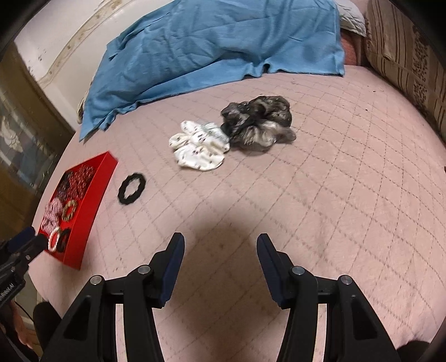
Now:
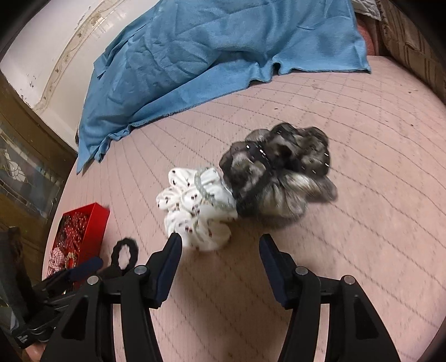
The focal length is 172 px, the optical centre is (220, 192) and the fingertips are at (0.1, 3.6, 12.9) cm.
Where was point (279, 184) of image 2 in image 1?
[257, 126]
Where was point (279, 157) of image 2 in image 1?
[258, 112]
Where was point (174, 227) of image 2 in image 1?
[184, 153]
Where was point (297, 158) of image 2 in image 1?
[269, 113]
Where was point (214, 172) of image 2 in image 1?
[214, 124]
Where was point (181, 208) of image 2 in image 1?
[189, 143]
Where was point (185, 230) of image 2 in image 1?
[192, 153]
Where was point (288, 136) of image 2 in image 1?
[263, 99]
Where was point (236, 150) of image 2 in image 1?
[231, 107]
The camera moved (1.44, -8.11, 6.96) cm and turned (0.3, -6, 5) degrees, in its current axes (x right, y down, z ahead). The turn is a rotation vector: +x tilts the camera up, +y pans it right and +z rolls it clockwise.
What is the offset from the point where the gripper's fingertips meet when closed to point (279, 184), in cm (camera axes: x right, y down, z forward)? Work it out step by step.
Match in image 1: (257, 126)
Lens distortion: too large to triangulate
Depth by eye ≈ 12.5 cm
Right of the camera ≈ 4.5 cm
Down from the camera ≈ -0.6 cm
Offset = (right, down, depth) − fingertips = (4.5, -0.6, 12.5) − (0.1, 3.6, 12.9) = (4.4, -4.2, -0.4) cm
Would closing now pinch that exact spot? no
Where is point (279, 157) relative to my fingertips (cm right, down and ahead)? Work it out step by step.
Match in image 1: (258, 112)
Lens distortion: too large to triangulate
Depth by eye ≈ 12.8 cm
Right of the camera ≈ 4.7 cm
Down from the camera ≈ -2.8 cm
Offset = (right, down, depth) − fingertips = (4.7, -2.8, 12.8) − (0.1, 3.6, 12.9) = (4.6, -6.4, -0.1) cm
Would closing now pinch that exact spot? no
